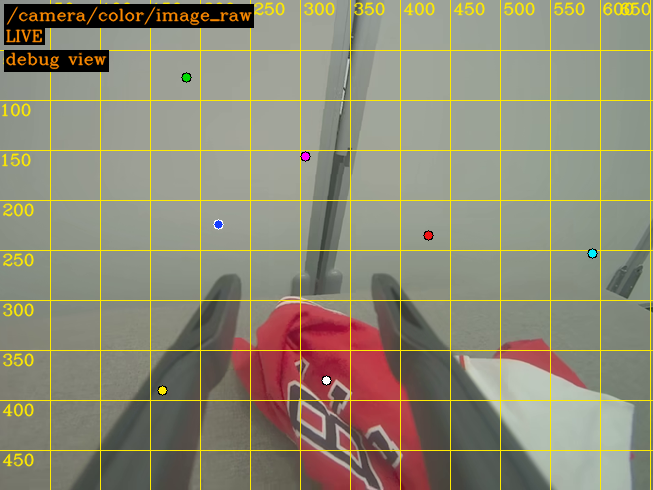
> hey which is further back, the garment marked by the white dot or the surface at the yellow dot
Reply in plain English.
The garment marked by the white dot.
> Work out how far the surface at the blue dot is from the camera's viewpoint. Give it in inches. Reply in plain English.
23.3 in, roughly.
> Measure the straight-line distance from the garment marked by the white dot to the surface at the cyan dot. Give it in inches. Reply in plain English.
Looks like 41.3 in.
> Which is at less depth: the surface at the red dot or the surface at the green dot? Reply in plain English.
The surface at the green dot is nearer the lens.
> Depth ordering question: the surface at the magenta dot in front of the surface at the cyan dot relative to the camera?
Yes.
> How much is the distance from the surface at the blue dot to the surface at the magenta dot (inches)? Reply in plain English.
Roughly 7.8 in in a straight line.
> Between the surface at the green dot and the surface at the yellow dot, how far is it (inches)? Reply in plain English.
Looks like 20.9 in.
